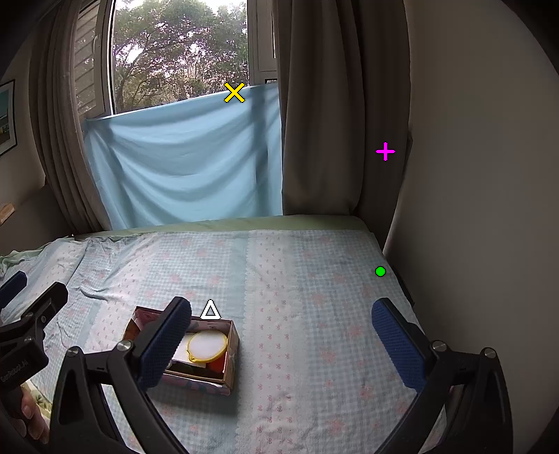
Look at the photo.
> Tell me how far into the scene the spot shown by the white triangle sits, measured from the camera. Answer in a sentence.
Relative to the camera, the spot shown by the white triangle sits at a depth of 64.5 centimeters.
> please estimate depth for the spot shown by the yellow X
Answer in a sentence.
From the viewpoint of this photo, the spot shown by the yellow X is 86.4 centimeters away.
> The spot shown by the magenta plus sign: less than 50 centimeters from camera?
Nope.
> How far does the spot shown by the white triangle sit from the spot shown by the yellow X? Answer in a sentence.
Measured point to point, the spot shown by the yellow X and the spot shown by the white triangle are 97.8 centimeters apart.
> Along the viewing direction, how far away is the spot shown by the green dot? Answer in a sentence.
In camera coordinates, the spot shown by the green dot has a depth of 73.2 centimeters.
